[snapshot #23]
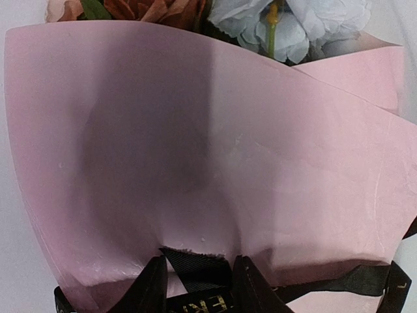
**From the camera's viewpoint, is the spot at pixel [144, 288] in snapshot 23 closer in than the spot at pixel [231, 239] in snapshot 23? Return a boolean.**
true

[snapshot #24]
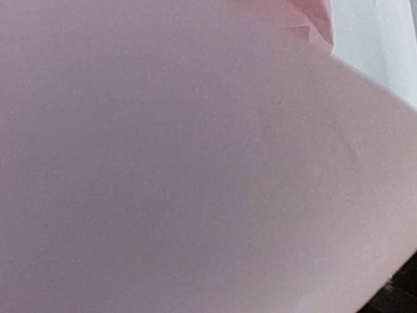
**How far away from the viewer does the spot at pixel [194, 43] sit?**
96 mm

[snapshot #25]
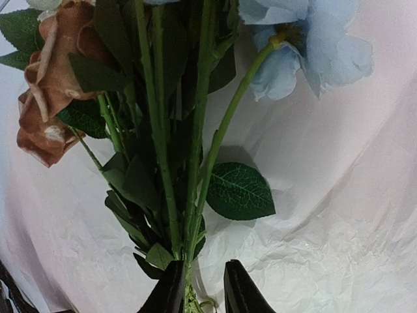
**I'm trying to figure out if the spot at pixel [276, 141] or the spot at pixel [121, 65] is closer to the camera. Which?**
the spot at pixel [121, 65]

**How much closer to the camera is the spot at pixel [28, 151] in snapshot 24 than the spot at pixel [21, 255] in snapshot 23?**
41 mm

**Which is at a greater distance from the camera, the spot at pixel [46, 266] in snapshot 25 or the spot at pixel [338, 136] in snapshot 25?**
the spot at pixel [46, 266] in snapshot 25

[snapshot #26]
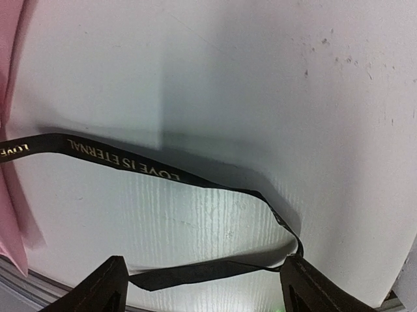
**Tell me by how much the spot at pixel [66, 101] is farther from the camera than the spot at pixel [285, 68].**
27 mm

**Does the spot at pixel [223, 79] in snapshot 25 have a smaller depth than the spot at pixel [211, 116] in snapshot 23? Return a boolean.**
false

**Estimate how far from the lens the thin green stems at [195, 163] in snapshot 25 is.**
93 mm

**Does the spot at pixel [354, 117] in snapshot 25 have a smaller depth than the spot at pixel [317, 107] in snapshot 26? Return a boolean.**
true

